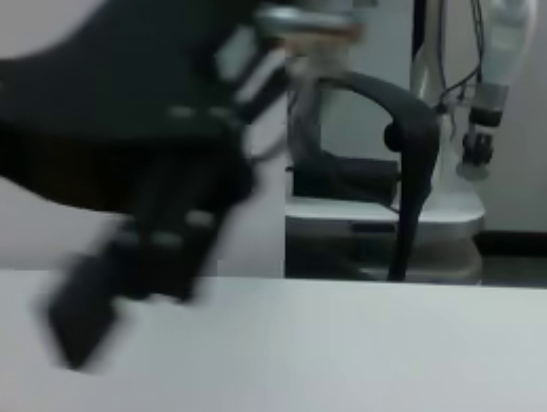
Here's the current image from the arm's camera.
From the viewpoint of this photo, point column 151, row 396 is 63.2 centimeters away.
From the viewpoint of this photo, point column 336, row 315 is 73.1 centimeters away.
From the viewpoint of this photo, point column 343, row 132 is 265.8 centimeters away.
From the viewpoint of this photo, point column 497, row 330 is 72.3 centimeters away.
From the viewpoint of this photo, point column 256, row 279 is 77.8 centimeters away.
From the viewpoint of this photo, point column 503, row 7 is 228.2 centimeters away.
